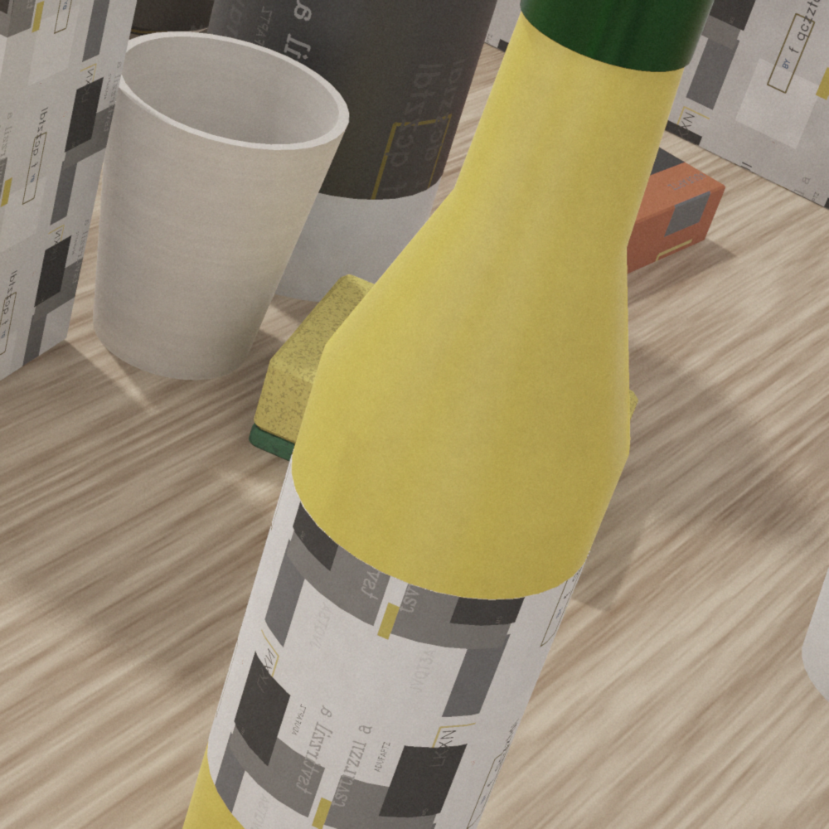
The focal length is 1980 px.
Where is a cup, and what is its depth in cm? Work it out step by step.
Pixel: (205, 196)
Edge pixels: (176, 378), (246, 43)
Span in pixels = √((246 − 176)² + (378 − 43)²) = 342 px
Real span ≈ 10.3 cm
Depth = focal length × real span / span in pixels = 1980 × 10.3 / 342 = 59.6 cm
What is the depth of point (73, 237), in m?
0.570
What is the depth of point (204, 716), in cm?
48.1
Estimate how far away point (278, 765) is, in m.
0.388
